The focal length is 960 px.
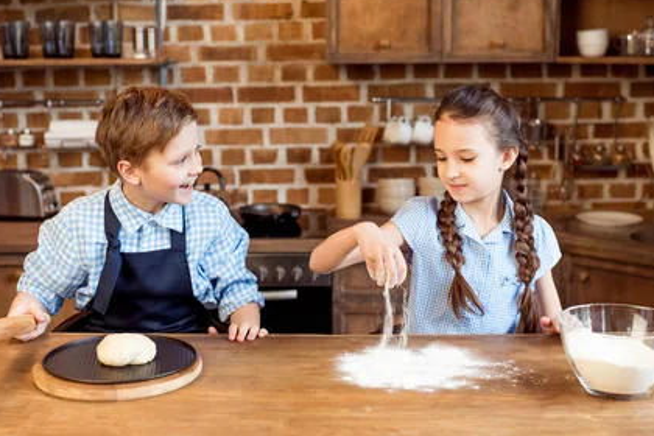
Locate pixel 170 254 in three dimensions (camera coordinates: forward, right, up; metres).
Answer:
(2.23, -0.36, -0.08)

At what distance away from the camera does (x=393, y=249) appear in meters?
1.72

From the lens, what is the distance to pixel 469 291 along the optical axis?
214 cm

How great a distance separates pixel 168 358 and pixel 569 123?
2505 millimetres

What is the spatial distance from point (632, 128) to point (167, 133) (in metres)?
2.25

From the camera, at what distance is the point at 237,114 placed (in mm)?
3680

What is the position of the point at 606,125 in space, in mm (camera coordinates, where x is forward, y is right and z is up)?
(3729, 1081, 359)

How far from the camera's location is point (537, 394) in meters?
1.50

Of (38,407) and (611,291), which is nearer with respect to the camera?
(38,407)

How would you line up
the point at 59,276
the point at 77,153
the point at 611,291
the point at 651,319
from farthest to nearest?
the point at 77,153
the point at 611,291
the point at 59,276
the point at 651,319

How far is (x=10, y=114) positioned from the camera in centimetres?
370

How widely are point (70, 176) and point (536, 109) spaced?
1.82 metres

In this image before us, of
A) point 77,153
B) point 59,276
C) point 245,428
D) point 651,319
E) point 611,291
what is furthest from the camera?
point 77,153

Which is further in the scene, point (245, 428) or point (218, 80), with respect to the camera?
point (218, 80)

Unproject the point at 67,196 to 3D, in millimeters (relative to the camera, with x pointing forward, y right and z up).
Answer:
(3712, -1007, 82)

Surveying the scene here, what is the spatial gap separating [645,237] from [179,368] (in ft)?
7.57

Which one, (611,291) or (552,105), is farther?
(552,105)

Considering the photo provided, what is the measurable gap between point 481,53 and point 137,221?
1666mm

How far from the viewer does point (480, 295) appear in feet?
7.11

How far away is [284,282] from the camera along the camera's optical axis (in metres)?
3.18

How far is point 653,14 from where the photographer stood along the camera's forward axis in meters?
3.59

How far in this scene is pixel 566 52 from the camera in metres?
3.63

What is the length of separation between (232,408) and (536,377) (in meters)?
0.50
